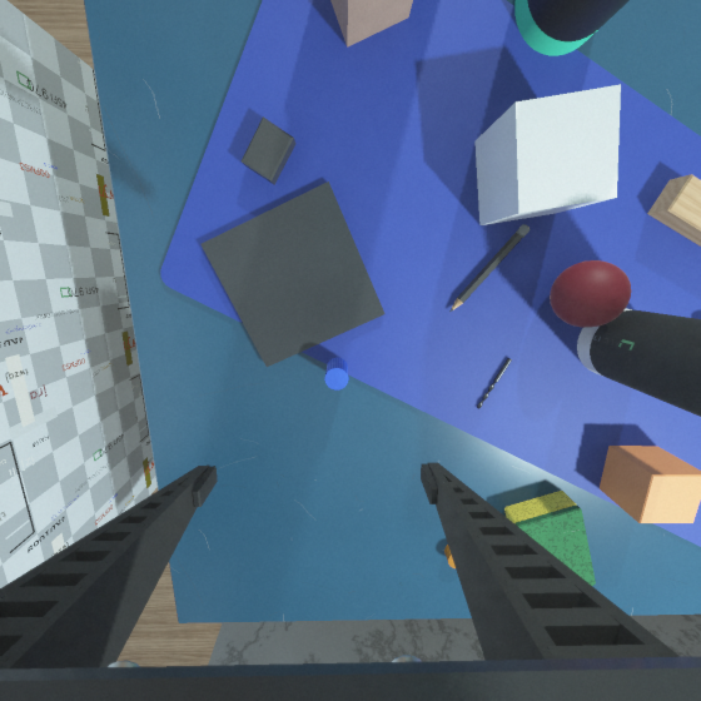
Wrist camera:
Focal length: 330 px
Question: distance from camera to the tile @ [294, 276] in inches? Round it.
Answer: 10 inches

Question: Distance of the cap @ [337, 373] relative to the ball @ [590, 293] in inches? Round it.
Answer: 7 inches

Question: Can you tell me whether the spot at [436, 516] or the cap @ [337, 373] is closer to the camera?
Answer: The cap @ [337, 373]

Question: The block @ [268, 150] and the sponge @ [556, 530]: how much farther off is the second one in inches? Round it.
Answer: 3 inches

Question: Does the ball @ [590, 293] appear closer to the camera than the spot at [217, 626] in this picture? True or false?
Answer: True

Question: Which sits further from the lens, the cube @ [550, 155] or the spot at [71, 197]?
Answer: The spot at [71, 197]

